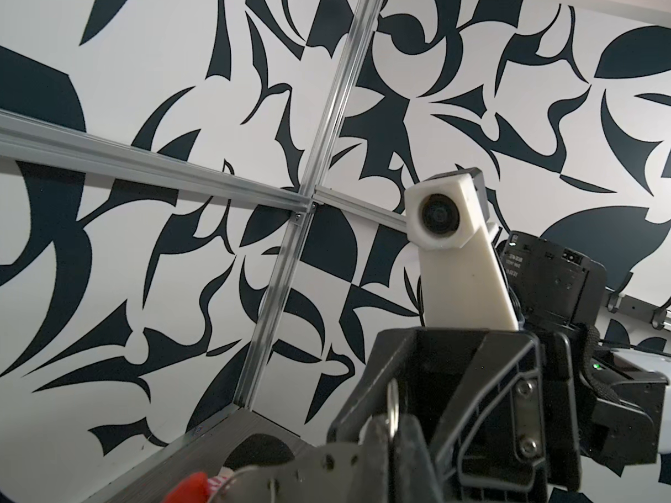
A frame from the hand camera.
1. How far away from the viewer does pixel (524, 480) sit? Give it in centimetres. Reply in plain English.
It's 14.0 cm away.
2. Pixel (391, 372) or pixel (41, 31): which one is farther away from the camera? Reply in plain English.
Pixel (41, 31) is farther.
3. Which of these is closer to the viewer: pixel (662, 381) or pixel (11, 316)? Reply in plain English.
The closer one is pixel (662, 381).
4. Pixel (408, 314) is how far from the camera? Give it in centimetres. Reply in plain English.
Roughly 76.2 cm.
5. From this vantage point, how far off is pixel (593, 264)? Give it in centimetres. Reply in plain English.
22.4 cm.
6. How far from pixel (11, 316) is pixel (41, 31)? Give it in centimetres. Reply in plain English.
Approximately 24.6 cm.
